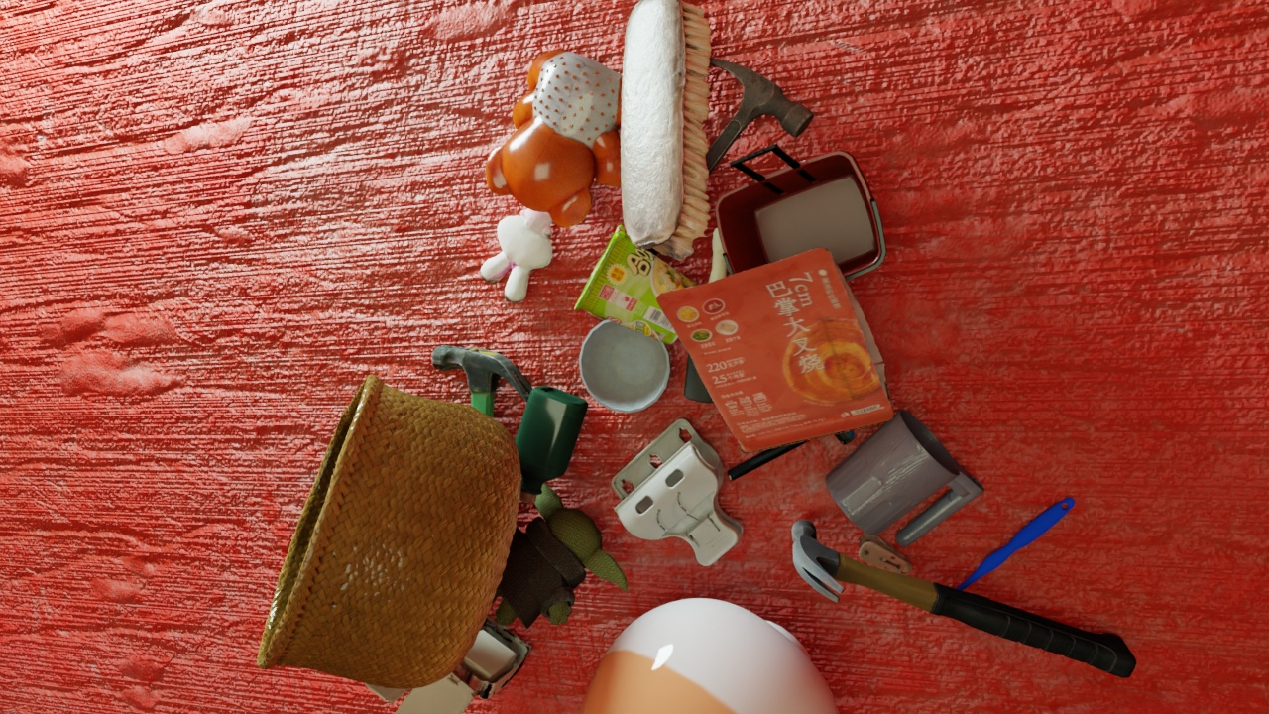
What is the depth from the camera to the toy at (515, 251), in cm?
104.0
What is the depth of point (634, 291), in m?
0.895
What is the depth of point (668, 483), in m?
0.950
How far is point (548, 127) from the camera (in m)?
0.937
